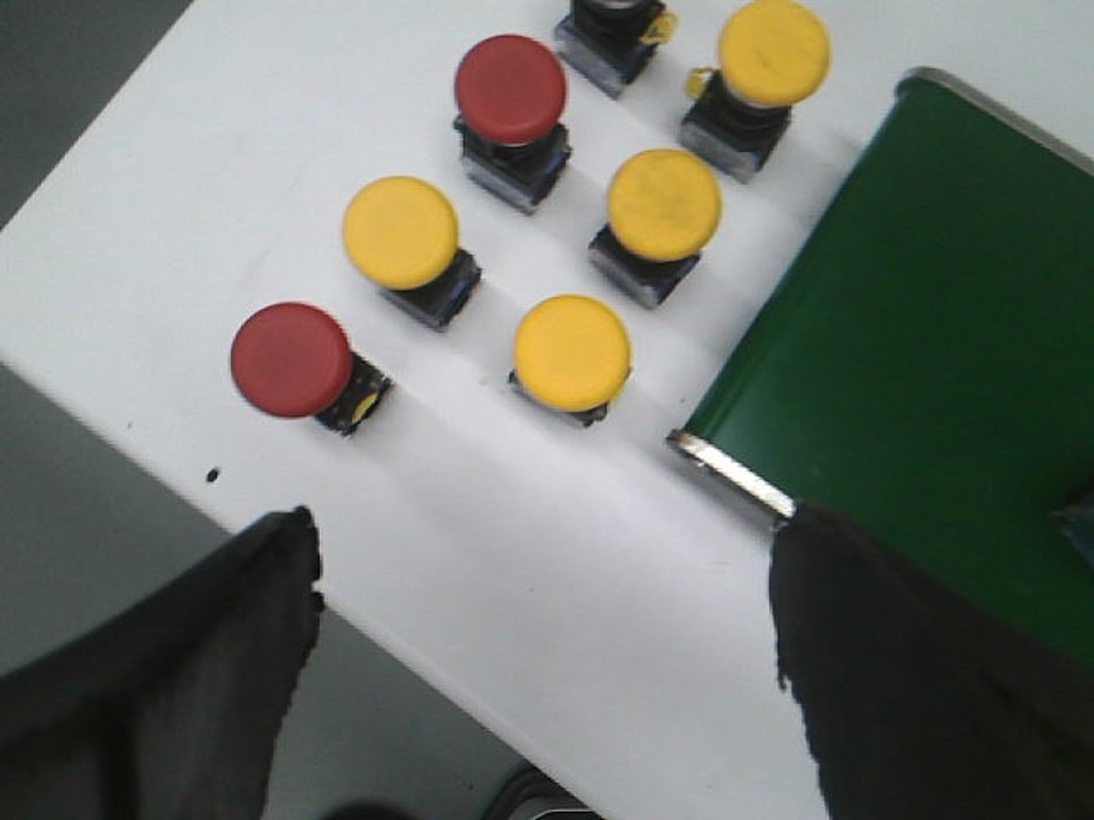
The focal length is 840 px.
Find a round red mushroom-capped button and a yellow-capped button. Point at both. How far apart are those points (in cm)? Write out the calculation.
Round red mushroom-capped button: pixel (291, 351), depth ~ 26.8 cm
Yellow-capped button: pixel (400, 226), depth ~ 27.3 cm
Gap in the image plane ~ 5.3 cm
Depth gap = 27.3 - 26.8 = 0.5 cm
Distance = sqrt(gap in the image plane**2 + depth gap**2) = sqrt(5.3**2 + 0.5**2) = 5.3 cm
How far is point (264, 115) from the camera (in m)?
0.359
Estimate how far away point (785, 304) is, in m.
0.277
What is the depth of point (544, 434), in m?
0.339
